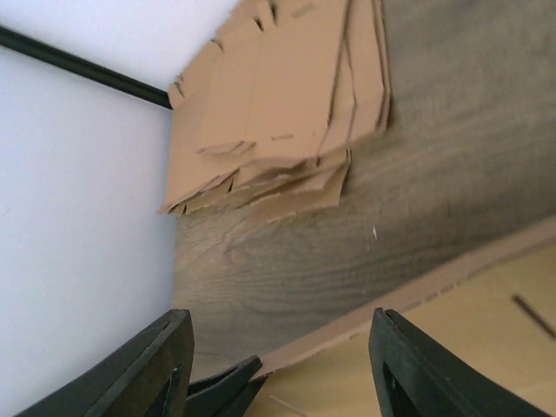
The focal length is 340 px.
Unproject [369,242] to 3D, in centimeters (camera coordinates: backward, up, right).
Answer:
(-36.2, -3.7, 10.0)

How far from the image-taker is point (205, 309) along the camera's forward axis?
0.60 m

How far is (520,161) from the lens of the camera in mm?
267

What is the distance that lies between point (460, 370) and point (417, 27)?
1.296 feet

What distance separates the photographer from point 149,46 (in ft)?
2.38

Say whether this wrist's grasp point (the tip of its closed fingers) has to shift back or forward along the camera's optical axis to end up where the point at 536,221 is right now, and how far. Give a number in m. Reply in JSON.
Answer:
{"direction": "forward", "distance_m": 0.158}

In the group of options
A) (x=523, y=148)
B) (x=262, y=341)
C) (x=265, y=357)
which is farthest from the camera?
(x=262, y=341)

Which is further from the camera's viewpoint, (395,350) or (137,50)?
(137,50)

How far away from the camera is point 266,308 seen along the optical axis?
1.546ft

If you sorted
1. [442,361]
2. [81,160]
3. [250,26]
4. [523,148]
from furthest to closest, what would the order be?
[81,160] → [250,26] → [523,148] → [442,361]

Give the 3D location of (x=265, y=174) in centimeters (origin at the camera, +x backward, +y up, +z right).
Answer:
(-50.2, 5.1, -1.6)

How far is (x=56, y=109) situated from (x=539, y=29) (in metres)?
0.81

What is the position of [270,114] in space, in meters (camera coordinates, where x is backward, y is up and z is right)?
(-0.525, 0.146, -0.009)

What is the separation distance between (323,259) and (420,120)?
187mm

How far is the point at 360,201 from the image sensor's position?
1.255 ft

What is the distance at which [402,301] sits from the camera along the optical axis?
0.16 metres

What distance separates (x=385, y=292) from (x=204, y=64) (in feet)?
2.00

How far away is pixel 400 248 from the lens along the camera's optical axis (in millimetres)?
335

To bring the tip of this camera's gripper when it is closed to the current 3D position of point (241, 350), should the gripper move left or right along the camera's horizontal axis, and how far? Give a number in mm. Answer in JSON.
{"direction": "left", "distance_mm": 52}

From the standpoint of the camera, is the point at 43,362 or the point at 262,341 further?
the point at 43,362

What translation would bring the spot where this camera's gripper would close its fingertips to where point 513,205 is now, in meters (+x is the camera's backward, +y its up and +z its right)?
(-0.171, 0.037, 0.187)

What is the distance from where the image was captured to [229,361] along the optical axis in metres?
0.52

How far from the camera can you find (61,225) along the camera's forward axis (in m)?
0.66

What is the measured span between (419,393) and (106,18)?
0.79m

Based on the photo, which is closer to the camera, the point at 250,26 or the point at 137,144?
the point at 250,26

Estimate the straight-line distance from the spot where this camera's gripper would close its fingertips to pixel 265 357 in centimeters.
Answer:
14.7

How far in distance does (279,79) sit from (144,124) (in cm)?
45.7
